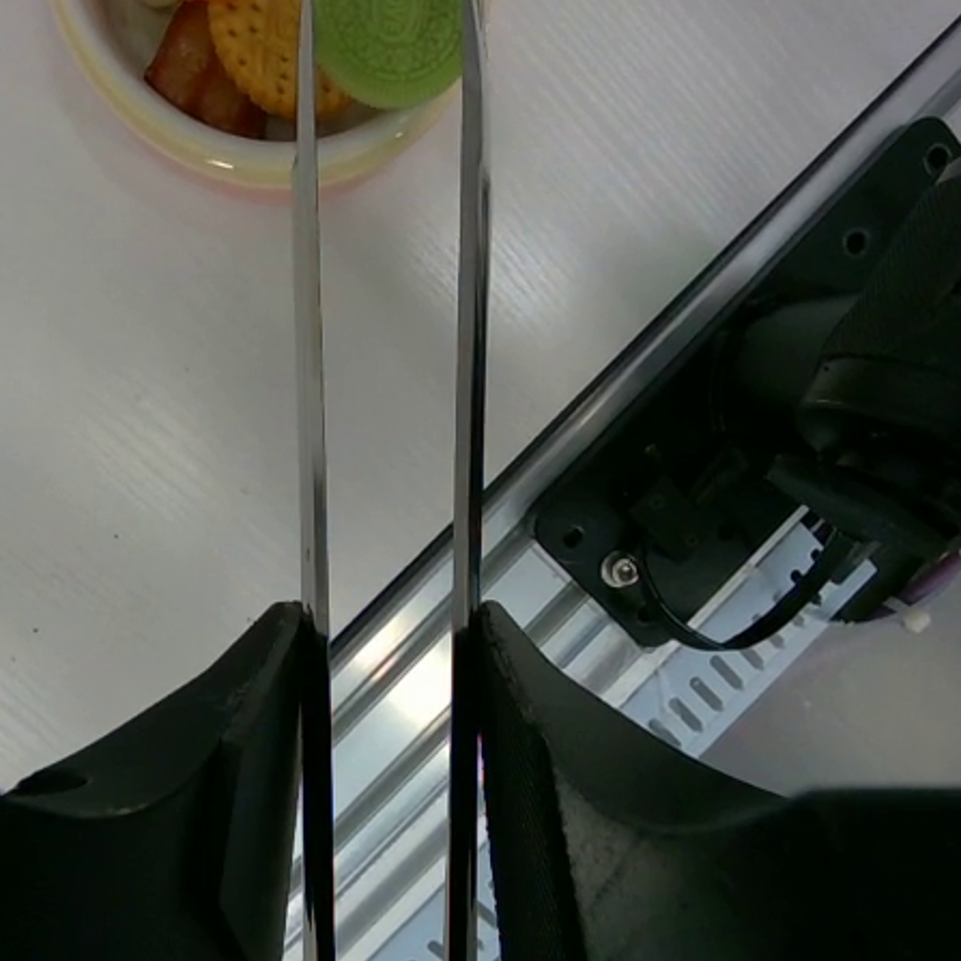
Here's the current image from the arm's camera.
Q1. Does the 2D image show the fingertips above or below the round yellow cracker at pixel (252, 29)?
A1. below

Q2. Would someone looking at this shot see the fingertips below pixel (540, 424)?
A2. yes

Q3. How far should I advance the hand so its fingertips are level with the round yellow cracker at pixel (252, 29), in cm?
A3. 16.1

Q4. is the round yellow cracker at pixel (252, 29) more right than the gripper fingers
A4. no

